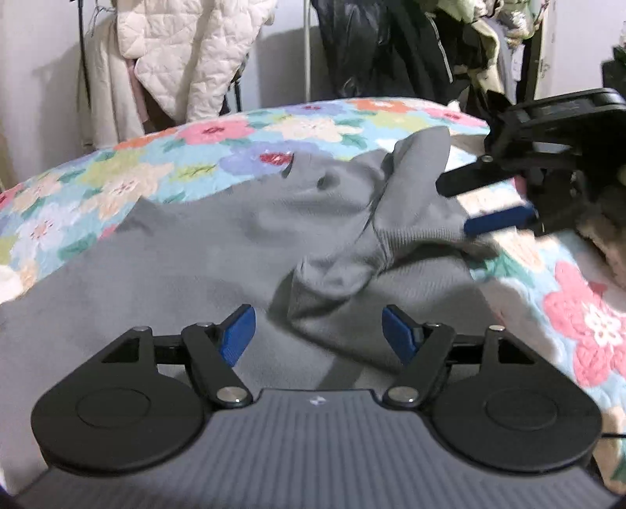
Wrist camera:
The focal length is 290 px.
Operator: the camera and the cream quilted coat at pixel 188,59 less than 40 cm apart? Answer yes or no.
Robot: No
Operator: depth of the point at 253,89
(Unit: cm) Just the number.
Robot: 108.8
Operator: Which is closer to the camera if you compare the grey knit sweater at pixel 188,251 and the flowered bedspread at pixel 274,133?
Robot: grey knit sweater
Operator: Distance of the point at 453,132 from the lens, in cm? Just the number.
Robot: 51.2
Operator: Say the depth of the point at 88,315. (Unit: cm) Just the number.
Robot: 16.6
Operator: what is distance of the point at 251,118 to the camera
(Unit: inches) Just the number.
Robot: 21.7
